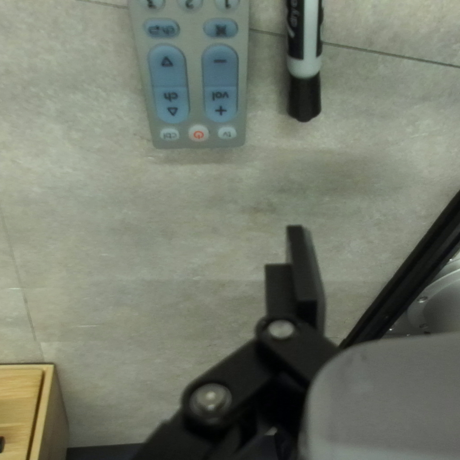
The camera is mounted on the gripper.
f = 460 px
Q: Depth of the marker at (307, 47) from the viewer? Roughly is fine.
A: 20 centimeters
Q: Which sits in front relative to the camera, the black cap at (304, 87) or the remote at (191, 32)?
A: The remote
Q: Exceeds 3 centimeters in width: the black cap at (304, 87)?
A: No
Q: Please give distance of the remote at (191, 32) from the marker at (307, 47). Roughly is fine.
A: 5 centimeters
